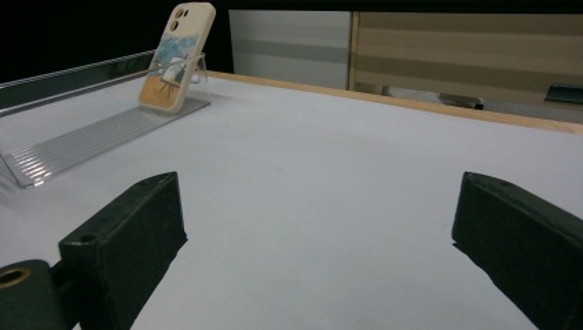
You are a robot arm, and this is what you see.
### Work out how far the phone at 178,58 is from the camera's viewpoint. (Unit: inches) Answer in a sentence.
The depth of the phone at 178,58 is 16.2 inches.

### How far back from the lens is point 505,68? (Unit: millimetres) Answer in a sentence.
The camera is separated from point 505,68 by 1182 millimetres.

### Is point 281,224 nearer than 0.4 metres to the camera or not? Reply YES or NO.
YES

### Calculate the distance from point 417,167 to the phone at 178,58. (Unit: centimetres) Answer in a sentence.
Between point 417,167 and the phone at 178,58, the distance is 34.0 centimetres.

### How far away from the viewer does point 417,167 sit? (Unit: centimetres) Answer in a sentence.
The camera sees point 417,167 at a depth of 28.6 centimetres.

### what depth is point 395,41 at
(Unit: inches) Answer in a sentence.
In camera coordinates, point 395,41 has a depth of 52.7 inches.

